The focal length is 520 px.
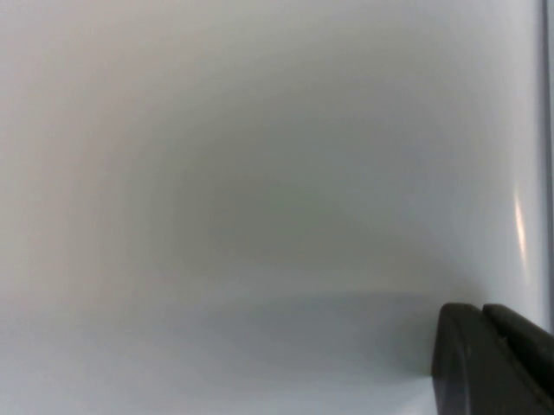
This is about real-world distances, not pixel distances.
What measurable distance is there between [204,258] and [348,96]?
0.049 m

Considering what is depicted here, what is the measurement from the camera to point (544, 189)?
129 millimetres

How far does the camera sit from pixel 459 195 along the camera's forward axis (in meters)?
0.125

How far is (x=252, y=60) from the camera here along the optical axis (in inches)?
4.52

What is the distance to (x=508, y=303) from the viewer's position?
126 mm

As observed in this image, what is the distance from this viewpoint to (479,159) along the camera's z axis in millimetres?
125

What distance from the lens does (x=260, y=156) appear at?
0.116 metres

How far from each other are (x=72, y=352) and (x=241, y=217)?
0.045 m

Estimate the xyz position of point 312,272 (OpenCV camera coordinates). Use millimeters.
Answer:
(9, 13, 120)

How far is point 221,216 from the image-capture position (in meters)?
0.115

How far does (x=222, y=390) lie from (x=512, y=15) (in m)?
0.111

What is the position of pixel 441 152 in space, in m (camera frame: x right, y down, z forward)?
(0.040, -0.015, 0.124)

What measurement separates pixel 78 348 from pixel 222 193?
4.5 centimetres

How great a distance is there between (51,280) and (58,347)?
0.014m

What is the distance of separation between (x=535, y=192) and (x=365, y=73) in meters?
0.051

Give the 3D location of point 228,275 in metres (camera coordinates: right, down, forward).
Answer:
(-0.010, 0.014, 0.117)

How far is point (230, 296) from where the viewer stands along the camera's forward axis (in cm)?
11.7

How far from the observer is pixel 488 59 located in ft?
0.412
